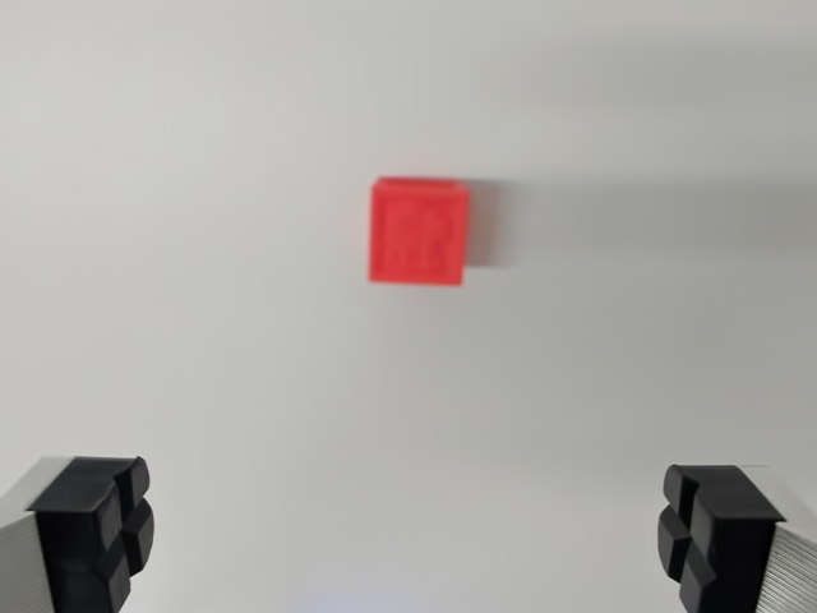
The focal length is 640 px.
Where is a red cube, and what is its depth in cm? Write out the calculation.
Location: (418, 213)
Opposite edges: (372, 228), (465, 233)
Apparent size = sqrt((465 - 372)^2 + (233 - 228)^2) = 93 px
Physical size: about 5.1 cm
Depth = focal length * physical size / apparent size = 640 * 5.1 / 93 = 35.1 cm
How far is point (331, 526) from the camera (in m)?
0.47
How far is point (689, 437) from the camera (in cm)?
44.3
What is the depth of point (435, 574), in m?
0.48
